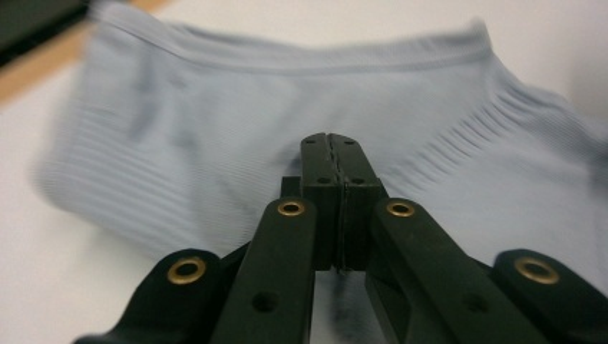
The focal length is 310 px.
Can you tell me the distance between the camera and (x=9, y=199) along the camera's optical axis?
175 mm

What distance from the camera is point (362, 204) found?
0.269ft

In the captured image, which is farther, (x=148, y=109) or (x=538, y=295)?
(x=148, y=109)

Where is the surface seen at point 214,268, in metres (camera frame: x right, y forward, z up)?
(-0.017, 0.060, -0.019)

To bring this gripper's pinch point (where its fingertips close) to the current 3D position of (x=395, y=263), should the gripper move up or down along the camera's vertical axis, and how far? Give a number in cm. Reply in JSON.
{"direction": "down", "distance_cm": 2.4}

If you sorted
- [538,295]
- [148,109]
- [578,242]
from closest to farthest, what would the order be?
1. [538,295]
2. [578,242]
3. [148,109]

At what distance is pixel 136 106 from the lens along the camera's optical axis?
5.44 inches

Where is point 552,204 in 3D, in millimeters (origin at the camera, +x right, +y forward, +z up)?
(92, 114, -12)

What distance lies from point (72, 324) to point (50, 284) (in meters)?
0.025

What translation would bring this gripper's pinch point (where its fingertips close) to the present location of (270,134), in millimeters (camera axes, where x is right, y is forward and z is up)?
(-19, 23, 11)

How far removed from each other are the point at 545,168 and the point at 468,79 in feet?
0.166

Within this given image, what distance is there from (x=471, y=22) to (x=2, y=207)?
33.1 cm

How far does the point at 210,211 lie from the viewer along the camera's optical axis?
11.5 cm

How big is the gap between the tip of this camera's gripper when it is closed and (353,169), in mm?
23

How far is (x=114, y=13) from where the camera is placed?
152 millimetres

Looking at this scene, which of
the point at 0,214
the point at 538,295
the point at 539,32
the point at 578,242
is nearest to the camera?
the point at 538,295

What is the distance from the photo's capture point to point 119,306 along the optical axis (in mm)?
134

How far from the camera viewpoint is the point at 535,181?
121 millimetres

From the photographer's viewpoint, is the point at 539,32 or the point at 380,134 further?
the point at 539,32

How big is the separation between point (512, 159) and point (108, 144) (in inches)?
6.64

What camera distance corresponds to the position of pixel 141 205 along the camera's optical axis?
116 millimetres

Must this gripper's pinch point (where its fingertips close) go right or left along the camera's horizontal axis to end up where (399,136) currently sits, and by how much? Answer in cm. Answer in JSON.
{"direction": "right", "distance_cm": 3.5}

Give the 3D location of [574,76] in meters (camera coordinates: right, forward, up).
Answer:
(0.169, 0.193, 0.060)

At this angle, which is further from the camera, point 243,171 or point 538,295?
point 243,171

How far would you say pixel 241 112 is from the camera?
0.447 feet
